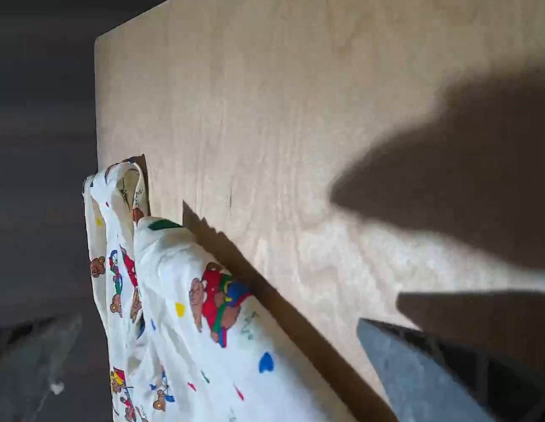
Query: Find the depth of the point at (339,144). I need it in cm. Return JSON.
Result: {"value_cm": 14.8}
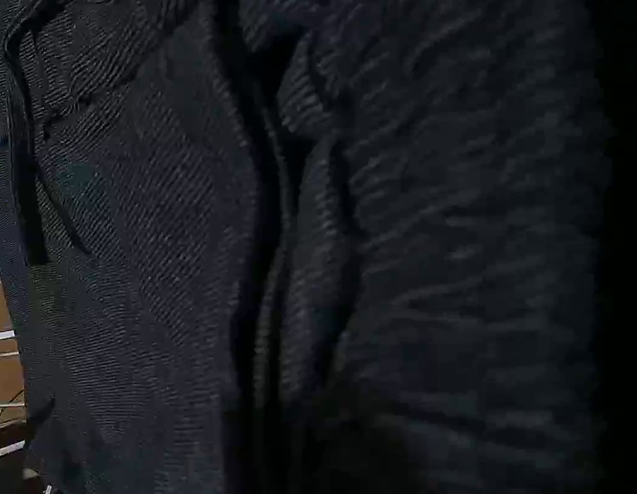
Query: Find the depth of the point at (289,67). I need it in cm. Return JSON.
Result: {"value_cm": 10.0}
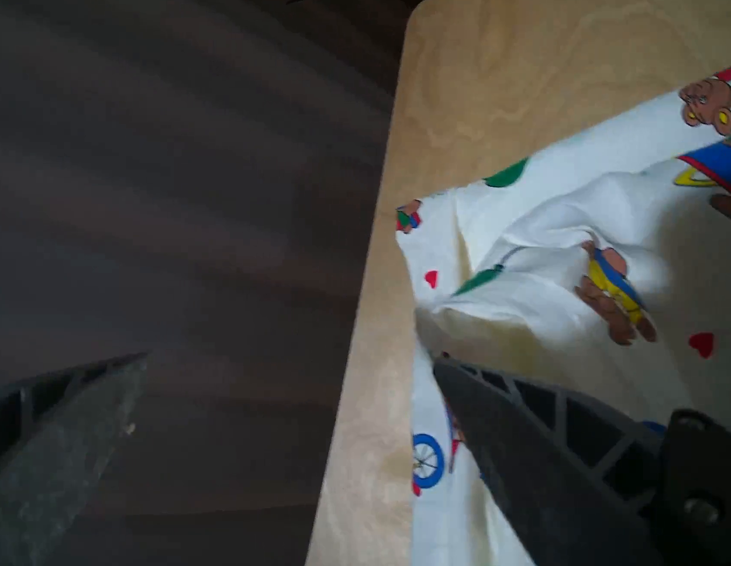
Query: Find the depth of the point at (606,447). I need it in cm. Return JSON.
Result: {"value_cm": 7.5}
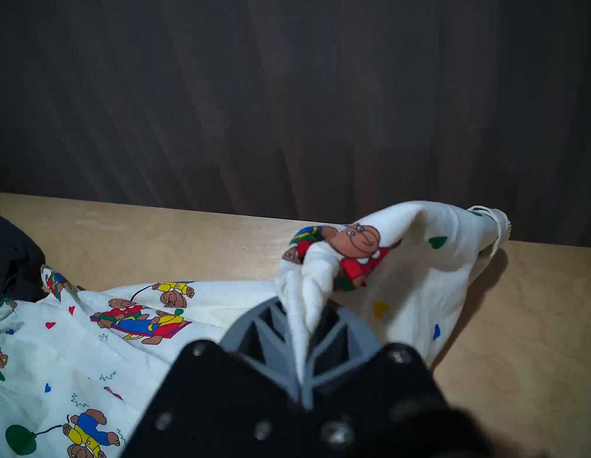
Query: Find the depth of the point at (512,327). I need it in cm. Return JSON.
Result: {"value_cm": 18.1}
